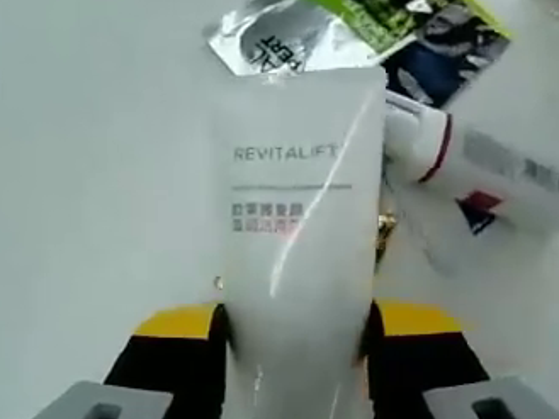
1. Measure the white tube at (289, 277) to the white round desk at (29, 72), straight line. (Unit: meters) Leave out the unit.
0.205
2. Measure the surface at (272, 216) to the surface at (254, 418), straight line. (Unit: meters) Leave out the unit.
0.085
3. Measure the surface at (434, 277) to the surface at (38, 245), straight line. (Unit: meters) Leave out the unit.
0.199
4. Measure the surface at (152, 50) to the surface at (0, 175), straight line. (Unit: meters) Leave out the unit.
0.119
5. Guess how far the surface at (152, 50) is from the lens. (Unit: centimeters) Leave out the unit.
17.7
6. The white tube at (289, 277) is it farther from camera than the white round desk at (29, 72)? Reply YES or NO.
NO.
